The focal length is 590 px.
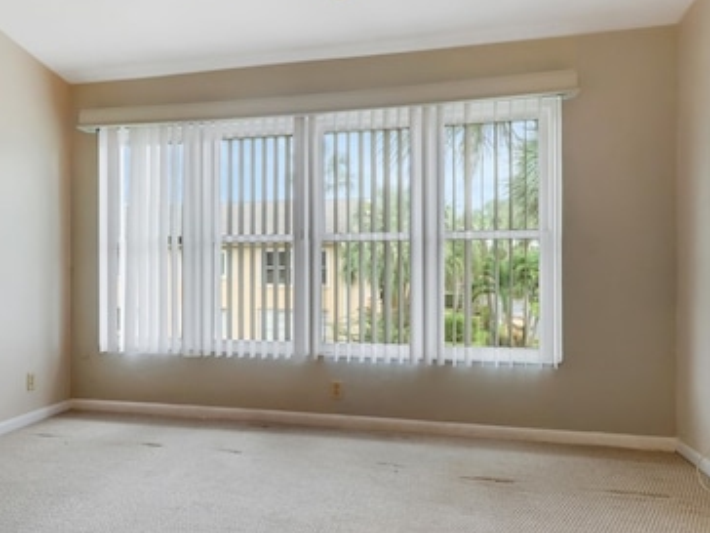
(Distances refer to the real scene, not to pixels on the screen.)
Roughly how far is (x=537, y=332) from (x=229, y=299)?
206 cm

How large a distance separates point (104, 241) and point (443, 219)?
8.08 feet

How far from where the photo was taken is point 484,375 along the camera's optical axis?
3895 millimetres

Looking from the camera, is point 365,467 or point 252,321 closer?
point 365,467

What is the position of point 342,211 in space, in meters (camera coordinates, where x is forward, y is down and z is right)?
(4.04, -0.36, -0.10)

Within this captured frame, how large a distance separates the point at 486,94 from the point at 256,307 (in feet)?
6.65

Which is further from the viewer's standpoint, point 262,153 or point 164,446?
point 262,153

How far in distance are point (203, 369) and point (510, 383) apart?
6.88ft

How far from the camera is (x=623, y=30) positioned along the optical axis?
151 inches

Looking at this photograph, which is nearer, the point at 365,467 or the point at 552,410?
the point at 365,467

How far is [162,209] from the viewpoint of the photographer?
165 inches

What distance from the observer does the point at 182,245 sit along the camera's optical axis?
4.17m

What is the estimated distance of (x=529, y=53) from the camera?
389 centimetres

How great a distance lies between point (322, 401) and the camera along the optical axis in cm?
404

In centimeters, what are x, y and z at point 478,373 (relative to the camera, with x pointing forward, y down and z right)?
(390, 70, 78)

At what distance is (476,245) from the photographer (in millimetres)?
3883

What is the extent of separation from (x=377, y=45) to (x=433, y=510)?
2855mm

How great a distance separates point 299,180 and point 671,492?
2751 mm

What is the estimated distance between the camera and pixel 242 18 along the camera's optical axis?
141 inches

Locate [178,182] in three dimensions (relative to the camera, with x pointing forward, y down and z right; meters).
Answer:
(4.18, -0.61, -1.29)

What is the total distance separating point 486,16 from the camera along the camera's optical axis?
367 cm
